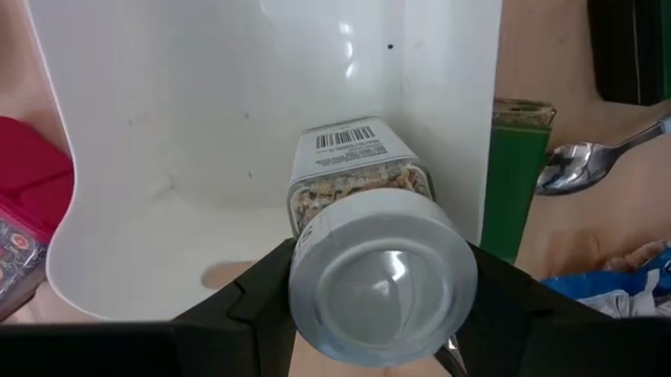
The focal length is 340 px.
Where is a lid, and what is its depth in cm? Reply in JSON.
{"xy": [385, 270], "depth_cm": 7.5}
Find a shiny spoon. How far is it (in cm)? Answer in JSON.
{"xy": [581, 162], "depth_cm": 17.5}
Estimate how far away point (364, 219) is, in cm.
7.1
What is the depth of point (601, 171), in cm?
17.7
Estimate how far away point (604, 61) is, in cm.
16.4
